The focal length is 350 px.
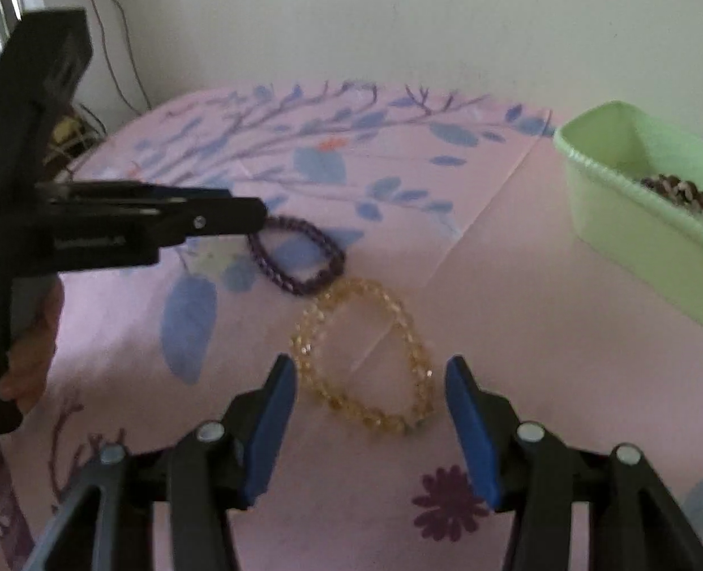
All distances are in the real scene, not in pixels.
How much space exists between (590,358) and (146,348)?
0.696 ft

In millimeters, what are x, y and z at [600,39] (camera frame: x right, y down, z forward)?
(194, -196, 168)

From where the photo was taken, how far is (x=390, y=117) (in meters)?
0.294

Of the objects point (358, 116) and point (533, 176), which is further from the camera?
point (358, 116)

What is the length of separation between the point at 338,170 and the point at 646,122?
0.845 ft

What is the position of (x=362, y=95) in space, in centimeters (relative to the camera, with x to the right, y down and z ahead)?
(1.0, -20.6, 33.8)

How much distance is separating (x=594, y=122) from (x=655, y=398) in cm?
17.7

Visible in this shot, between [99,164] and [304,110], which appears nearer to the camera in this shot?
[304,110]

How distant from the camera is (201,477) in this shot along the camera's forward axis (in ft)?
0.207

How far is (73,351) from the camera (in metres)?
0.168

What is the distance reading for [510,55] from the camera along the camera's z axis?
9.15 inches

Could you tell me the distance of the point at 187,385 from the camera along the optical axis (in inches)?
5.61

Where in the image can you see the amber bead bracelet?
(364, 358)

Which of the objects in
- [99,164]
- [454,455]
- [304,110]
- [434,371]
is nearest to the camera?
[454,455]

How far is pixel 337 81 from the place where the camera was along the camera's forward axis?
36.5 cm

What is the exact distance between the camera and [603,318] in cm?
12.9

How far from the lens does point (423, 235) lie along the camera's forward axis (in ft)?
0.595

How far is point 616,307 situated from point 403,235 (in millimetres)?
117
